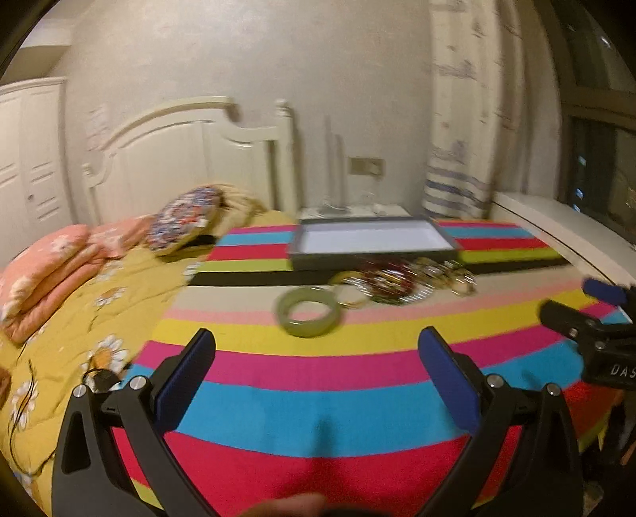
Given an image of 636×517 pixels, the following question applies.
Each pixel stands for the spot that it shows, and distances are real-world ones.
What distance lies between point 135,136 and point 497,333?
5.556 ft

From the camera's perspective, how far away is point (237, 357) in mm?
242

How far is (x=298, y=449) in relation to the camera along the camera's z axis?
0.496 ft

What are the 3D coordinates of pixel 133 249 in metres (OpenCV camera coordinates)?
(-0.914, -0.061, 0.969)

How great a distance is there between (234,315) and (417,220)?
0.423 metres

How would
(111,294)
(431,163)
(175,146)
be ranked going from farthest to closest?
1. (175,146)
2. (431,163)
3. (111,294)

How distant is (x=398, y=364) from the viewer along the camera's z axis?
0.220 metres

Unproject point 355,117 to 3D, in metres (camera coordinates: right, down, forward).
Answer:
(0.180, -0.695, 1.019)

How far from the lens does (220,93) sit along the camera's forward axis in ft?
3.144

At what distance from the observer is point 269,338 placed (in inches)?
10.48

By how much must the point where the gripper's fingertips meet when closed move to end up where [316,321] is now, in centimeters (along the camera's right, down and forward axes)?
(-0.1, 3.1, 14.0)

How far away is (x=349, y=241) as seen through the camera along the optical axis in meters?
0.478

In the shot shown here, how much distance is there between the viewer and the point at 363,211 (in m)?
1.120

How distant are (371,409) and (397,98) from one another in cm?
125.7

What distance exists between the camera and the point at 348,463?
0.452 feet

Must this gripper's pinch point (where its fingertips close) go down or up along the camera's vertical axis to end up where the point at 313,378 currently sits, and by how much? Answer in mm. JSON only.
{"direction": "down", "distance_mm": 76}

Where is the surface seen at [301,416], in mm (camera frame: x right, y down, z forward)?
(-14, 131, 178)

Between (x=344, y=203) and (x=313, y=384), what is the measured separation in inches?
43.54

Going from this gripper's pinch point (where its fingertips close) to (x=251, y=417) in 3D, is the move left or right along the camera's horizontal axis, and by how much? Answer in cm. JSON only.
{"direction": "left", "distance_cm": 5.7}

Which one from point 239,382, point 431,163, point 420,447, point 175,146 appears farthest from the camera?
point 175,146

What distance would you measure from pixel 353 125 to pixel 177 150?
921mm

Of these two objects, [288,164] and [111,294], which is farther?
[288,164]

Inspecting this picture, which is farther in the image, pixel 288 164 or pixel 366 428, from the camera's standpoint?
pixel 288 164

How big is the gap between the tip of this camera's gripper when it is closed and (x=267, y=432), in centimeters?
11.9

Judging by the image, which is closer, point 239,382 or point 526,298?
point 239,382

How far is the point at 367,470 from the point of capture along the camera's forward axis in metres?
0.130

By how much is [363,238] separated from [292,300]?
0.239 metres
